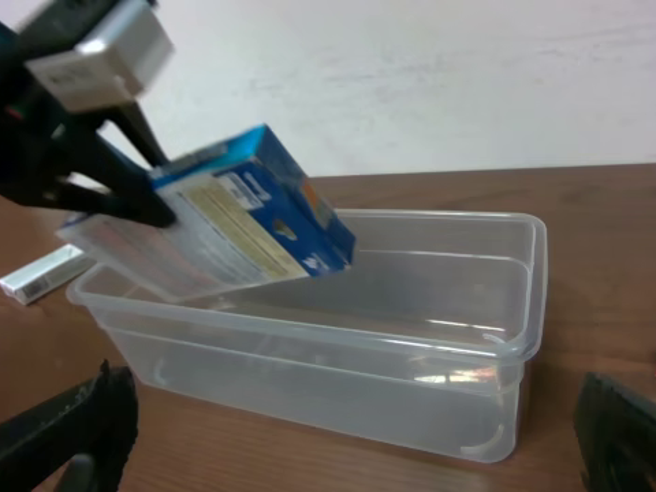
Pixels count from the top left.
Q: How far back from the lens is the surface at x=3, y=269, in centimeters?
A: around 63 cm
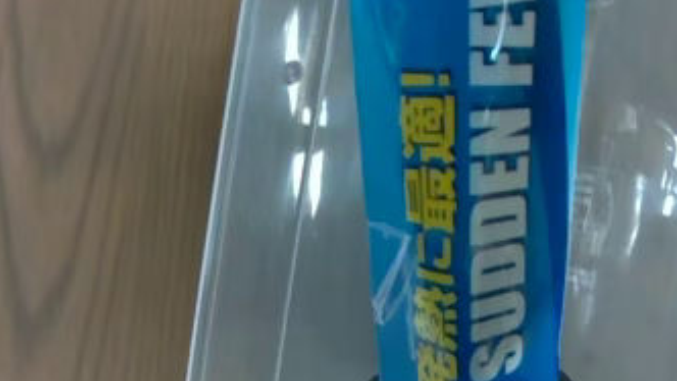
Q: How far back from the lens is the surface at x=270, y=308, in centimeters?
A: around 30 cm
